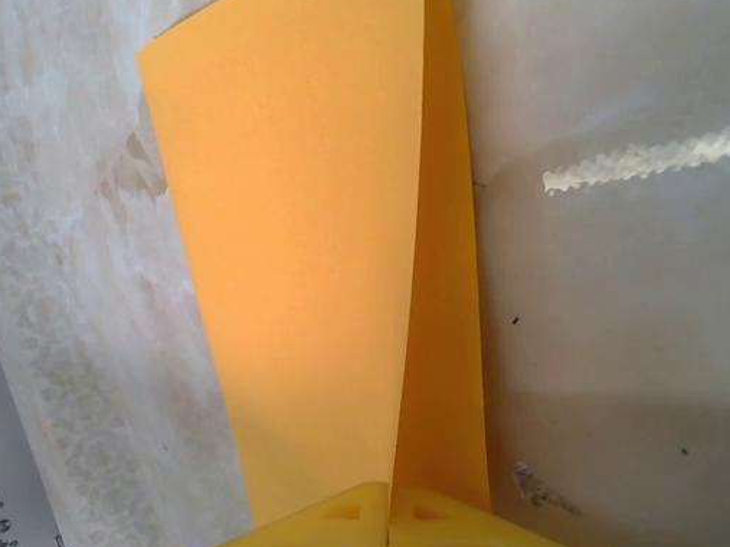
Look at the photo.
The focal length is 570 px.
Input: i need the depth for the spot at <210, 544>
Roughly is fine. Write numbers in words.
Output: Eight inches
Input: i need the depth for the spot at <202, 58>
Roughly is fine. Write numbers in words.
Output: Five inches
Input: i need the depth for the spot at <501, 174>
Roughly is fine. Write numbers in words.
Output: Three inches
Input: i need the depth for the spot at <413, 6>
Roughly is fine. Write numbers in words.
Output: Three inches
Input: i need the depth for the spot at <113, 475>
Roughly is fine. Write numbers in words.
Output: Twelve inches
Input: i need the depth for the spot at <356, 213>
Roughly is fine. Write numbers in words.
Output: Four inches
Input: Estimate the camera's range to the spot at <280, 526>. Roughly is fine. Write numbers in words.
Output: Three inches
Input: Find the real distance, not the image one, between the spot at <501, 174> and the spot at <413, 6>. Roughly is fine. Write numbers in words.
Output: One inch
